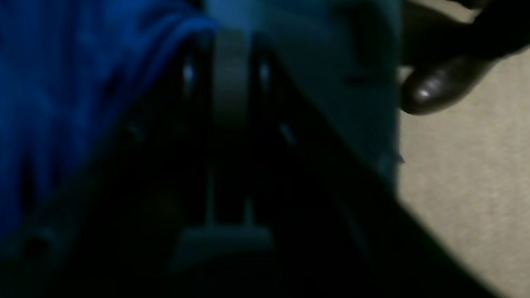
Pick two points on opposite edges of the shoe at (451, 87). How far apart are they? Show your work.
Actual span: about 8.9 cm
Endpoints: (445, 60), (455, 103)
Apparent span = sqrt((455 - 445)^2 + (103 - 60)^2) = 44 px
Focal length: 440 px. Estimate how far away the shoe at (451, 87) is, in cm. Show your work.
Depth = focal length * actual span / apparent span = 440 * 8.9 / 44 = 89.0 cm
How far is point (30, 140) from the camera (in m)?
0.187
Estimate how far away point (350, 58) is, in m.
0.193
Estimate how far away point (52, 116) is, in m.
0.186
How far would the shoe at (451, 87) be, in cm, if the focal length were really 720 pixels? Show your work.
Depth = focal length * actual span / apparent span = 720 * 8.9 / 44 = 145.6 cm
